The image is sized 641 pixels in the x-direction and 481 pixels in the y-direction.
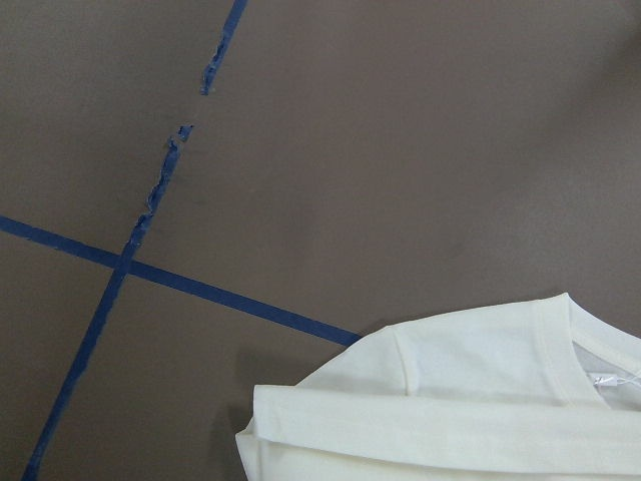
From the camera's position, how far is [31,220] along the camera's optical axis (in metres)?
0.331

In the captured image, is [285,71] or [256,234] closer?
[256,234]

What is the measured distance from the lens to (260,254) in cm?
33.3

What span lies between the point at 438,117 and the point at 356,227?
0.114 metres

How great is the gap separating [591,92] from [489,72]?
8.6 cm

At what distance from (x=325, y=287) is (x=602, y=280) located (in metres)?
0.205

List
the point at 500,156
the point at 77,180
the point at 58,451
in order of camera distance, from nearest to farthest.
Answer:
1. the point at 58,451
2. the point at 77,180
3. the point at 500,156

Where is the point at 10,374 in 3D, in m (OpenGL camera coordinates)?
(-0.203, -0.086, -0.303)

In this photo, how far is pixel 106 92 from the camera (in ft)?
1.177

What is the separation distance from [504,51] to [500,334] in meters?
0.233

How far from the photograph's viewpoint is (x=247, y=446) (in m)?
0.294

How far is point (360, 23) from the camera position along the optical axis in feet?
1.269

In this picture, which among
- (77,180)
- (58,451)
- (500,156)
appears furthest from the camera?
(500,156)

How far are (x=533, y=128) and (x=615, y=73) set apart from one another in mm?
95

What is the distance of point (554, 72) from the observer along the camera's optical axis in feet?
1.263

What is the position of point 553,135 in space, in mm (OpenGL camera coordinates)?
(185, 85, -370)

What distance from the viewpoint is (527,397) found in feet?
1.032

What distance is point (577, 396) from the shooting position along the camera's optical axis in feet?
1.037

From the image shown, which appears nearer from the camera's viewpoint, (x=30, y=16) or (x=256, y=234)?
(x=256, y=234)

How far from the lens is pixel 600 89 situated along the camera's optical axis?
38.4 centimetres

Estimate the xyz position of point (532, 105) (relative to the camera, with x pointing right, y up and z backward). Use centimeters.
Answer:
(17.1, 11.1, -37.6)

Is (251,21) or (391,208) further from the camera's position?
(251,21)

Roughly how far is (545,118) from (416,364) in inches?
8.79
